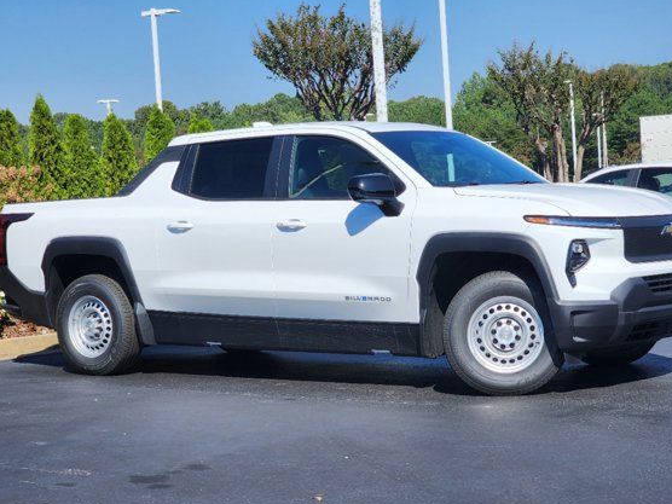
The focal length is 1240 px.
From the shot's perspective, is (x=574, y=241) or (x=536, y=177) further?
(x=536, y=177)

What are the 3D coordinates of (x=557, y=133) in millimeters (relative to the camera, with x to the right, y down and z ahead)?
(9818, -5244, 54846)

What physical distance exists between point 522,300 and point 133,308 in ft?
11.3

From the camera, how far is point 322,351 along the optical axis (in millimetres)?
9084

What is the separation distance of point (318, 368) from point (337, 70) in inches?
1347

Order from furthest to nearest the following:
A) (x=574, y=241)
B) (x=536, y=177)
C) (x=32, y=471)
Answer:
(x=536, y=177)
(x=574, y=241)
(x=32, y=471)

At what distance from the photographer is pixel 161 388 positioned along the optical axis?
31.3 ft

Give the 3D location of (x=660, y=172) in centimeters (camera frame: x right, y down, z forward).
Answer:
(398, -98, 1520)

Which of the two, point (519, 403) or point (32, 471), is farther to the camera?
point (519, 403)

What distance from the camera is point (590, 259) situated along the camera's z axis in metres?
7.97

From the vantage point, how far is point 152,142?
1338 inches

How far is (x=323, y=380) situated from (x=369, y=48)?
34.8 meters

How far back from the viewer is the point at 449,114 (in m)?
34.4

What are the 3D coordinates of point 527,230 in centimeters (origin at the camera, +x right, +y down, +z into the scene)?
(125, -14, 805)

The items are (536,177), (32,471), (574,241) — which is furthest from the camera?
(536,177)

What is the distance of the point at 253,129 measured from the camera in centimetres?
976

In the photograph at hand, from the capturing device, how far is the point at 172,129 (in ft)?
115

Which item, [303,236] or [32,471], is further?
[303,236]

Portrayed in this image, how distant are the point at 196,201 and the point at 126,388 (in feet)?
5.09

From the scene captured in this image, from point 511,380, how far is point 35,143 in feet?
76.9

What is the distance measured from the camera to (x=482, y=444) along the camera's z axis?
6.87 m

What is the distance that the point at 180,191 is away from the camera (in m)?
9.91

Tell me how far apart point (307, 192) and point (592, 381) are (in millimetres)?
2489
